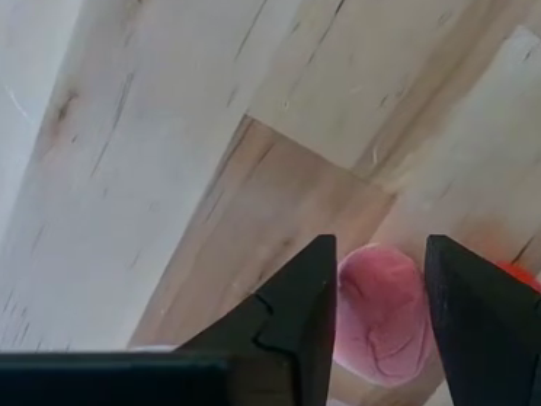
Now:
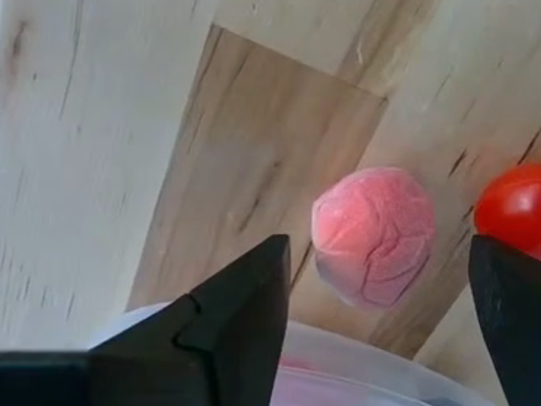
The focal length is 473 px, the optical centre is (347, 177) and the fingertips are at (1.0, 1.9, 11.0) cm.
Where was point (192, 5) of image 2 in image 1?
[229, 95]
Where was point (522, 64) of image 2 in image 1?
[521, 179]
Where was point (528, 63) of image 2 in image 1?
[526, 179]
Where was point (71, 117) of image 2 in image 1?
[101, 179]
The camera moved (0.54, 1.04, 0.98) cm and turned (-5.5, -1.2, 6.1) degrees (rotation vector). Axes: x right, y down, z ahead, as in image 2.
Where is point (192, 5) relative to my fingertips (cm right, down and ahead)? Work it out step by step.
Same point in image 1: (229, 95)
Lens distortion: small
Corrected for the turn = (229, 95) rotated by (5.5, 1.2, -6.1) degrees = (227, 61)
Parallax in y = 61 - 5 = 56 px
Pixels from centre = 61 - 177 = -116 px
Depth = (focal length * move down - pixels from centre * move ahead) / parallax = (473 * 1.04 - (-116) * 0.98) / 56 = (491.92 - (-113.68)) / 56 = 605.6 / 56 = 10.8 cm
Right of the camera = (x - centre x) * depth / focal length = (192 - 347) * 10.8 / 473 = -3.5 cm
Down from the camera = (y - centre y) * depth / focal length = (5 - 177) * 10.8 / 473 = -3.9 cm
From the fingertips = (right, down, depth) - fingertips = (-3.5, -3.9, 10.8) - (1.0, 1.9, 11.0) = (-4.5, -5.8, -0.2) cm
Between the fingers? no
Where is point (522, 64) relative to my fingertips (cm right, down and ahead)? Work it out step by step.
Same point in image 1: (521, 179)
Lens distortion: small
Corrected for the turn = (521, 179) rotated by (5.5, 1.2, -6.1) degrees = (530, 114)
Parallax in y = 114 - 64 = 50 px
Pixels from centre = 114 - 177 = -63 px
Depth = (focal length * move down - pixels from centre * move ahead) / parallax = (473 * 1.04 - (-63) * 0.98) / 50 = (491.92 - (-61.74)) / 50 = 553.66 / 50 = 11.1 cm
Right of the camera = (x - centre x) * depth / focal length = (522 - 347) * 11.1 / 473 = 4.1 cm
Down from the camera = (y - centre y) * depth / focal length = (64 - 177) * 11.1 / 473 = -2.7 cm
From the fingertips = (right, down, depth) - fingertips = (4.1, -2.7, 11.1) - (1.0, 1.9, 11.0) = (3.1, -4.6, 0.1) cm
Between the fingers? no
